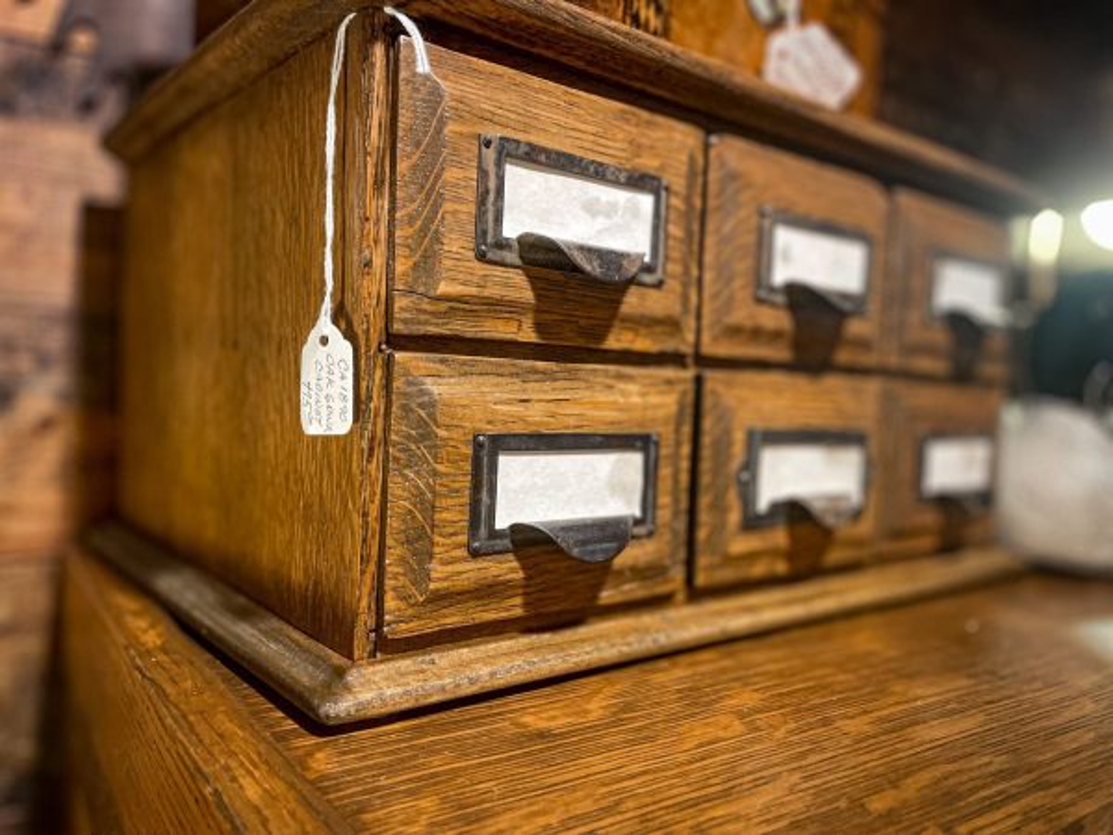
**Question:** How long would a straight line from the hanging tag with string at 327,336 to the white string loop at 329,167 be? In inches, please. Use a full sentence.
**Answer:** The distance separating the hanging tag with string at 327,336 and the white string loop at 329,167 is roughly 2.8 in.

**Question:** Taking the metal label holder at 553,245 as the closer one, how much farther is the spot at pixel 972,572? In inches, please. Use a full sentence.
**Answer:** Measured from the camera, the spot at pixel 972,572 sits behind the metal label holder at 553,245 by 10.1 in.

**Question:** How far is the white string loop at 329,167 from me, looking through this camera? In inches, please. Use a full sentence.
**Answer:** The white string loop at 329,167 sits 21.3 in from the camera.

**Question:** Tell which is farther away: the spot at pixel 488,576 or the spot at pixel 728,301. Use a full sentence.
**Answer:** Comparing how far the spot at pixel 488,576 and the spot at pixel 728,301 are from the camera, the farther is the spot at pixel 728,301.

